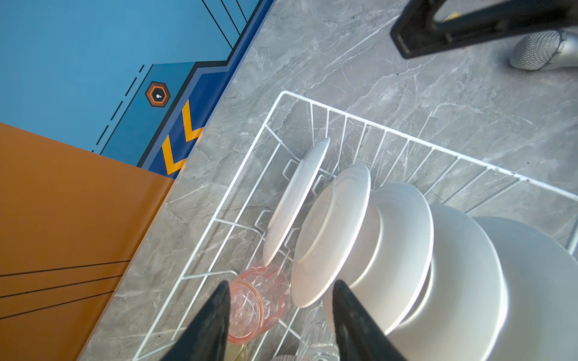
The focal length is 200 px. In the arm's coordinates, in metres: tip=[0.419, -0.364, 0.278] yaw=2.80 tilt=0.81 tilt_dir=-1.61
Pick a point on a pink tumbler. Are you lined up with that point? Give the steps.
Pink tumbler: at (259, 303)
Going straight down, the gripper lands at: (315, 266)
Error right in the picture ≈ -0.072 m
Error up in the picture ≈ -0.042 m
Picture right, in the arm's axes = (cos(yaw), sin(yaw)) = (cos(2.80), sin(2.80)) = (-0.942, 0.335)
Picture up, in the arm's axes = (-sin(yaw), cos(yaw)) = (-0.335, -0.942)
Move = error right · picture right + error up · picture up = -0.072 · (-0.942, 0.335) + (-0.042) · (-0.335, -0.942) = (0.082, 0.015) m
New position = tip + move = (0.419, -0.364) + (0.082, 0.015) = (0.501, -0.349) m
Distance to move = √(0.082² + 0.015²) = 0.083 m
Lined up (within 0.02 m)? 0.083 ≥ 0.02, so no
